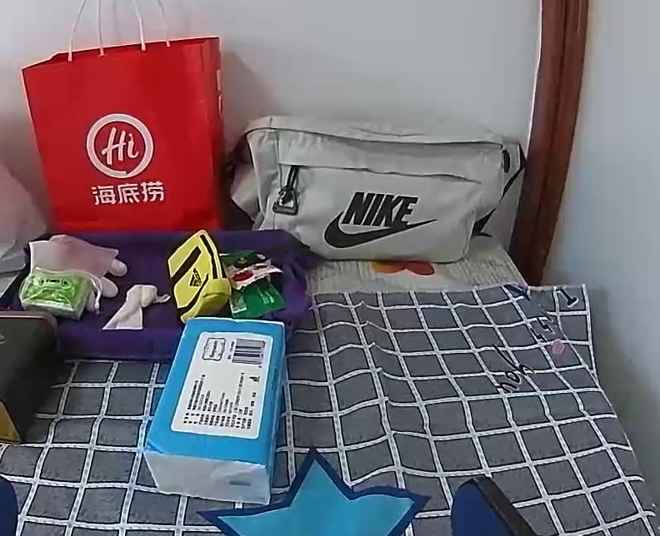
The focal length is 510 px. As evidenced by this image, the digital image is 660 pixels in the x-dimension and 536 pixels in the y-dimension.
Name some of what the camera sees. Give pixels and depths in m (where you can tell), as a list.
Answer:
- purple tray (157, 328)
- yellow pouch (197, 274): 0.542 m
- blue tissue pack (219, 406): 0.364 m

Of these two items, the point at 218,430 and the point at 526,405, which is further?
the point at 526,405

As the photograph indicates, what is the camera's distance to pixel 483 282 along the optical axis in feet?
2.147

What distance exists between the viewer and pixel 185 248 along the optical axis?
56.0 cm

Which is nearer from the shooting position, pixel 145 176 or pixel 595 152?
pixel 145 176

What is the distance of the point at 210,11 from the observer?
2.053ft

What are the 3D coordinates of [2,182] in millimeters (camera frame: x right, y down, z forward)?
(-416, -124, 563)

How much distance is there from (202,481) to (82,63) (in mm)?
486

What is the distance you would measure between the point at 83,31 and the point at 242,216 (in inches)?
13.97

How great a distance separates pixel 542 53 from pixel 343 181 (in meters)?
0.401

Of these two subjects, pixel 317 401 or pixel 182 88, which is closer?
pixel 317 401

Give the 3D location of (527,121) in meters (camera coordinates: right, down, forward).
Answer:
(0.323, -0.238, 0.764)

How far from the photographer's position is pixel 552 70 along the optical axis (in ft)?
2.254

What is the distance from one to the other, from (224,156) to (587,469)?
0.573 m

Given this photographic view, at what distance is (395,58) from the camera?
27.36 inches

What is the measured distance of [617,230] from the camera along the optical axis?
2.046 ft

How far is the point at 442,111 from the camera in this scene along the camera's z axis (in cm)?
74.3

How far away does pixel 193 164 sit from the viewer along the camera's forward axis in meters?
0.609
